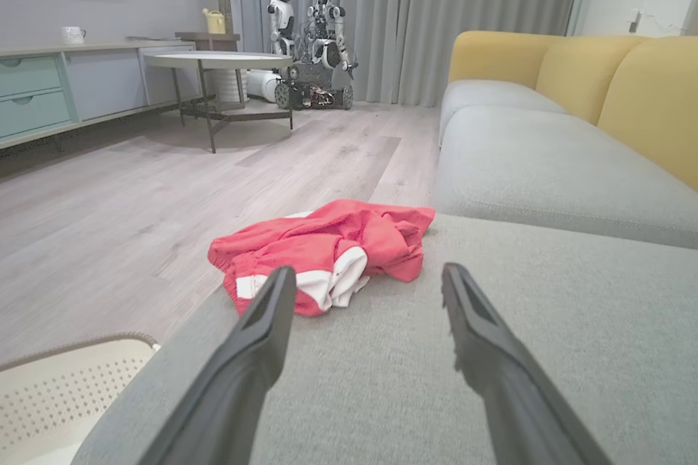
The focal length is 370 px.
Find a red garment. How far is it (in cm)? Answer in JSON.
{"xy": [354, 241], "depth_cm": 37.2}
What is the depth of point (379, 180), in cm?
176.5
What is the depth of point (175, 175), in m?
1.706
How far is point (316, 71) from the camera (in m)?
3.306
